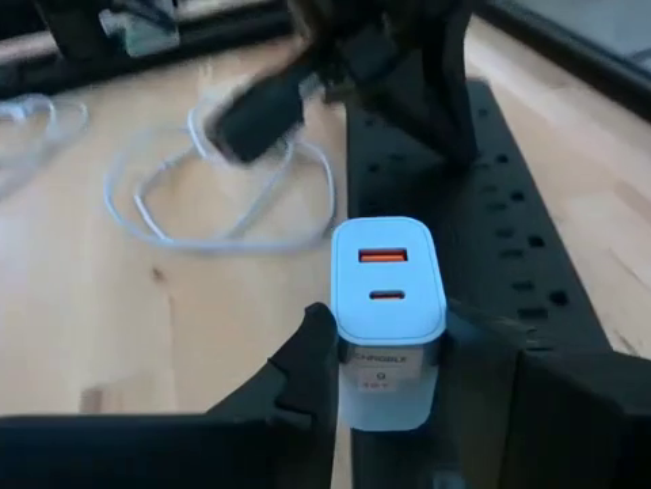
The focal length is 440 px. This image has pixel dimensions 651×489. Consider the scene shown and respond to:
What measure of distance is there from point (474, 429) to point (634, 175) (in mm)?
242

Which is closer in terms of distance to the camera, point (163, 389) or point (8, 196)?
point (163, 389)

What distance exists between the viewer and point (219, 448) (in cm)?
3.4

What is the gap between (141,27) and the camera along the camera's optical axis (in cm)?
43.3

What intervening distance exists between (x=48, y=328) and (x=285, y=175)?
16.1 centimetres

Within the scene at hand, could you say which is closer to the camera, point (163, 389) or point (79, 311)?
point (163, 389)

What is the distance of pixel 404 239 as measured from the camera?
0.112 metres

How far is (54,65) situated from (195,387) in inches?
15.02

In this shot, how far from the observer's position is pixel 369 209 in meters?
0.226

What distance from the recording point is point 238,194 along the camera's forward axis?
0.287 m

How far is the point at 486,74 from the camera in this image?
35.4cm

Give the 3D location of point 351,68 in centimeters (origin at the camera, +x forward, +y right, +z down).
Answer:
(18.7, 1.1, -7.4)

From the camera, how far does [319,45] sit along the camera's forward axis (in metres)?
0.195

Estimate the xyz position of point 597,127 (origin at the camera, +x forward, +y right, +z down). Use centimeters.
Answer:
(29.0, 18.1, -7.8)

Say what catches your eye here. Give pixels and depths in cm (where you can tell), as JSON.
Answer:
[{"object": "white charger", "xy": [388, 306], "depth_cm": 9.9}, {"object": "white cable", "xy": [224, 192]}, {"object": "black power strip", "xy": [494, 231], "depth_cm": 20.4}]

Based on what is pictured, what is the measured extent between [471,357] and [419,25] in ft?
0.548

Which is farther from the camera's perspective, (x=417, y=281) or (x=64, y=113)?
(x=64, y=113)

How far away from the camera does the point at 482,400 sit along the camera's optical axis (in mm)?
76
